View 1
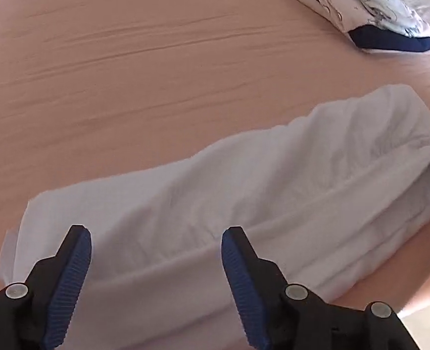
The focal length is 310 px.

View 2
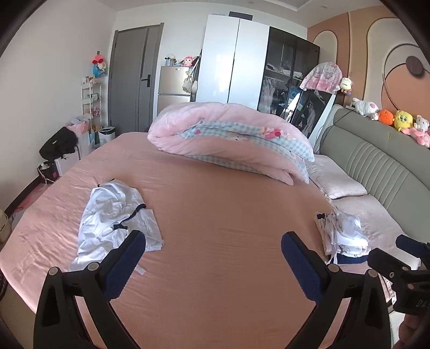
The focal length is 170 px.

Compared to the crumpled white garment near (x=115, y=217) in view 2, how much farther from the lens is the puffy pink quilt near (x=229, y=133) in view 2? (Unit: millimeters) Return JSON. {"value_mm": 386}
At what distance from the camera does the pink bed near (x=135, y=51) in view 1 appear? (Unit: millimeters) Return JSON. {"value_mm": 331}
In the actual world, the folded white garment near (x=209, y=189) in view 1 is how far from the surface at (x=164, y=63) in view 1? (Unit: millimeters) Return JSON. {"value_mm": 187}
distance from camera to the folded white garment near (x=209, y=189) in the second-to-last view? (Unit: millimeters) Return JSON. {"value_mm": 200}
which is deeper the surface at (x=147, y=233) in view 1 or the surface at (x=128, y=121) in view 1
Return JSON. {"value": "surface at (x=128, y=121) in view 1"}
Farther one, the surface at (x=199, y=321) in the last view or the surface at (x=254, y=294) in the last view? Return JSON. {"value": "surface at (x=254, y=294) in the last view"}
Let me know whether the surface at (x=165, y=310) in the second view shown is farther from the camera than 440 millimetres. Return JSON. {"value": false}
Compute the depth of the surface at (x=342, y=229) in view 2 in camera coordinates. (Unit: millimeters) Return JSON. {"value_mm": 444}
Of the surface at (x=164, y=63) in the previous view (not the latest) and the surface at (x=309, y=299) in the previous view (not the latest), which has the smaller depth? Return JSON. {"value": "surface at (x=309, y=299) in the previous view (not the latest)"}
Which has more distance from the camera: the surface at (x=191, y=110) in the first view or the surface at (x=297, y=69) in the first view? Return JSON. {"value": "surface at (x=297, y=69) in the first view"}
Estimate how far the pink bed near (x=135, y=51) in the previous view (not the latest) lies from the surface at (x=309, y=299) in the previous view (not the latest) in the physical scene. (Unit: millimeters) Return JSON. {"value_mm": 333}
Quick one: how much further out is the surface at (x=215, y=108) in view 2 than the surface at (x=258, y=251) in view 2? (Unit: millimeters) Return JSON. {"value_mm": 306}
